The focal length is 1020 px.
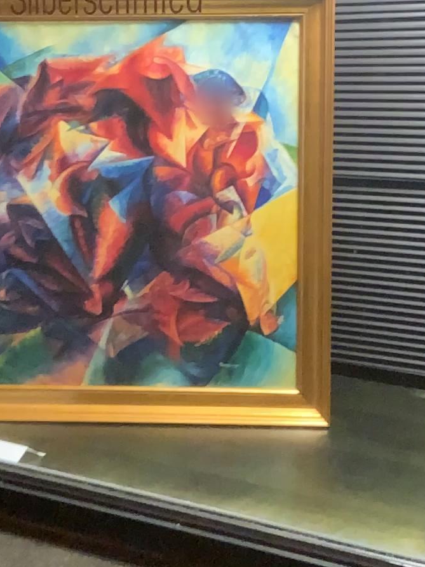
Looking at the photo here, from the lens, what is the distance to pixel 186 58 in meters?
1.78

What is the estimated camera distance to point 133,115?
2.13 meters

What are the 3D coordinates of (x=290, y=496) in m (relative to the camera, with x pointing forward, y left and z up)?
(1.81, -0.13, -0.36)

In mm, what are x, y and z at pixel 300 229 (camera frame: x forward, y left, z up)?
(1597, -138, 84)

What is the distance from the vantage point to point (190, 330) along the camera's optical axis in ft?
7.12

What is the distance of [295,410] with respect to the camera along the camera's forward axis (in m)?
1.94

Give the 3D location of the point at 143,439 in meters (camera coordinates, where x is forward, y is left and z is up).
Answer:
(1.99, 0.13, -0.29)

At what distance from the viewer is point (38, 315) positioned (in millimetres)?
2188

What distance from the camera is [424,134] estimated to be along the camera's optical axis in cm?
140

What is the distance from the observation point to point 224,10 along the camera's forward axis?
5.38 ft

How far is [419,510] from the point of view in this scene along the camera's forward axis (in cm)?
177

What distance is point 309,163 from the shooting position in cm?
155
